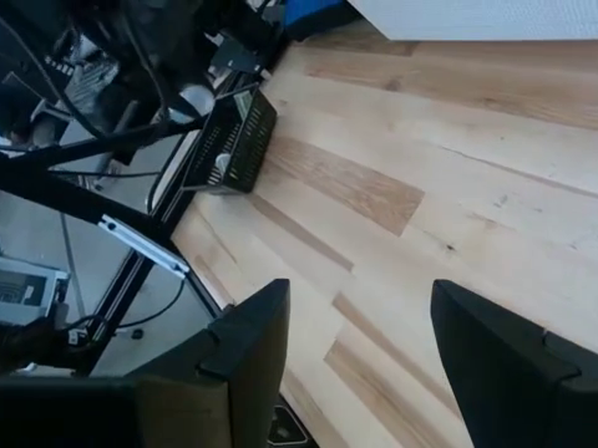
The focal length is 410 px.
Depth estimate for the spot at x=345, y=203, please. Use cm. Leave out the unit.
42.3
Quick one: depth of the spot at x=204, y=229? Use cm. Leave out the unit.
61.5
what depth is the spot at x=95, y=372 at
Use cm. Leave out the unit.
70.0
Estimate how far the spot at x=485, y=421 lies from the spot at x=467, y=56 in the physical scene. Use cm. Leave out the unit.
38.6
